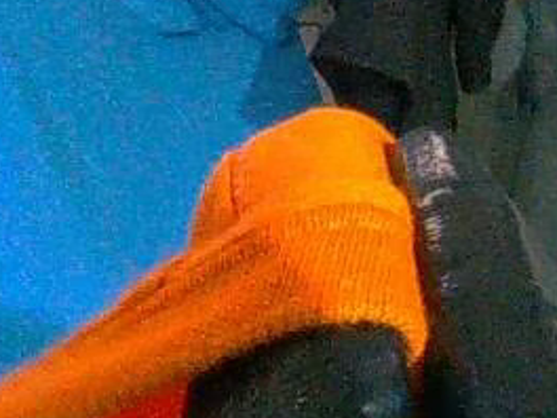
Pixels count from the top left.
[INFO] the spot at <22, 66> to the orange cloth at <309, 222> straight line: 646 mm.
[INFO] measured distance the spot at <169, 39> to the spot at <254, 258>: 744 mm.
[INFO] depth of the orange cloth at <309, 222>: 67 mm.
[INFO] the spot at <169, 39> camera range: 787 mm.
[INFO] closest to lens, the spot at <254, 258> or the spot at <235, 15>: The spot at <254, 258>.
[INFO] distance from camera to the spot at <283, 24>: 886 mm.
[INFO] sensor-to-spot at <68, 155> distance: 714 mm.
